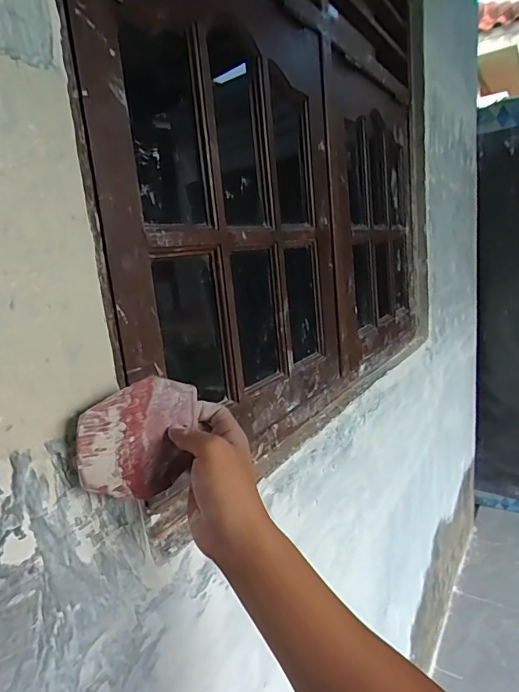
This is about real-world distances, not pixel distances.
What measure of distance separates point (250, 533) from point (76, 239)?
0.259m

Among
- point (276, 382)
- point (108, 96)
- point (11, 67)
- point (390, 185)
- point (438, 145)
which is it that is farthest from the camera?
point (438, 145)

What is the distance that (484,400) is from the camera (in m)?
2.014

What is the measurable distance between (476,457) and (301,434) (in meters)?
1.820

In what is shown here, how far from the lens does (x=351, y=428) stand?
0.818 m

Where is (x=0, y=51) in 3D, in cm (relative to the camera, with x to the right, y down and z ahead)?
(-17.3, -19.6, 29.5)

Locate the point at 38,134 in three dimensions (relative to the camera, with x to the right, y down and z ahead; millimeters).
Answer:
(-160, -152, 318)

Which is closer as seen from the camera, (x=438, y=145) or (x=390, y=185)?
(x=390, y=185)

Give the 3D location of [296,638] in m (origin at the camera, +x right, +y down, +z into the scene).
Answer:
(0.025, 0.201, 0.303)

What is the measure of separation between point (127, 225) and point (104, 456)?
0.219m

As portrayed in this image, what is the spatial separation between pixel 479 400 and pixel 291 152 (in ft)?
5.633

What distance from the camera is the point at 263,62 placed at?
604mm

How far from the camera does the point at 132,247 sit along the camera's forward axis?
434 mm

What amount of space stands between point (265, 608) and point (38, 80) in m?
0.409

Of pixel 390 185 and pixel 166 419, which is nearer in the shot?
pixel 166 419

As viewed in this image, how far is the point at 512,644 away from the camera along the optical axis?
5.017 ft

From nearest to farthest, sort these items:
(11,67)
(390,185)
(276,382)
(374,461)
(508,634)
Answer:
(11,67) < (276,382) < (374,461) < (390,185) < (508,634)

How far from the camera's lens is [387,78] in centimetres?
97.8

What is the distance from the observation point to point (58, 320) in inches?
13.30

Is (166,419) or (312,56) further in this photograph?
(312,56)

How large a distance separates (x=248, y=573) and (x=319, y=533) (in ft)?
1.500

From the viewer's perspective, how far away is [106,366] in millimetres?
376

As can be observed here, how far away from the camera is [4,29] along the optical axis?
29.6cm
